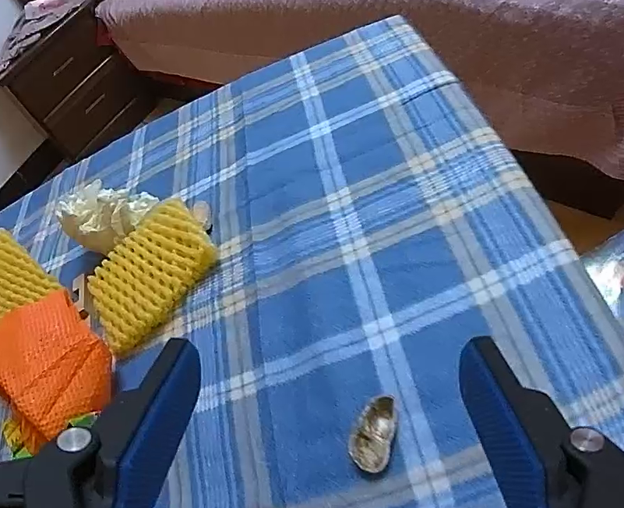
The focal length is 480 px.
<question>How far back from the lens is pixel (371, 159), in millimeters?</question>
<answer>It's about 266 millimeters away.</answer>
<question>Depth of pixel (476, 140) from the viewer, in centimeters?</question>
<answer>It's roughly 24.2 centimeters from the lens.</answer>
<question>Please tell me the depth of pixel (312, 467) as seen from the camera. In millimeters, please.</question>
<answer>Roughly 176 millimeters.</answer>
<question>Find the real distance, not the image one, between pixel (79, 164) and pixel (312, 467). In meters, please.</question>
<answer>Around 0.374 meters, point to point.</answer>
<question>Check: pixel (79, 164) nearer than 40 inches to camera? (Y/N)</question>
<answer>Y</answer>
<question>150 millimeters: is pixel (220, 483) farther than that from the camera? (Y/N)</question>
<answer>Y</answer>
